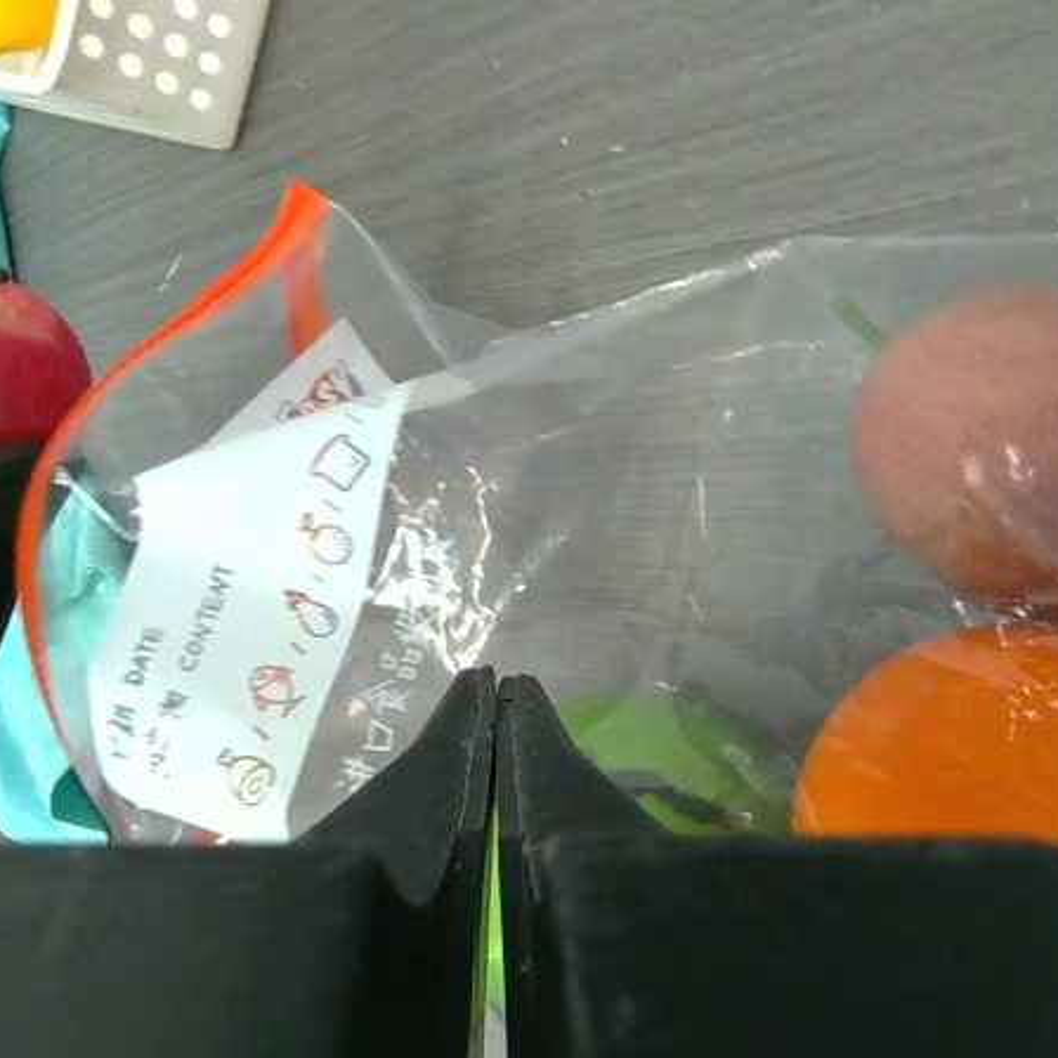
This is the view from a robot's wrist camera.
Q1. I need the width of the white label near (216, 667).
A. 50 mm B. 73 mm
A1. A.

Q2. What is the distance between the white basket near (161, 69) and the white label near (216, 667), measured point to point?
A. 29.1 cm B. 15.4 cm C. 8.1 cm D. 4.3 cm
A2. A.

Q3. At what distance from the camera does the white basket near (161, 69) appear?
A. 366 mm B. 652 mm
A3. A.

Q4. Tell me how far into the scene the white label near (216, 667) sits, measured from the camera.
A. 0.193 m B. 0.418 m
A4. A.

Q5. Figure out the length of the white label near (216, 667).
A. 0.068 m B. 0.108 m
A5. B.

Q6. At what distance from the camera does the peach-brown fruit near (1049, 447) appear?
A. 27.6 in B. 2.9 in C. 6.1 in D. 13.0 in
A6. C.

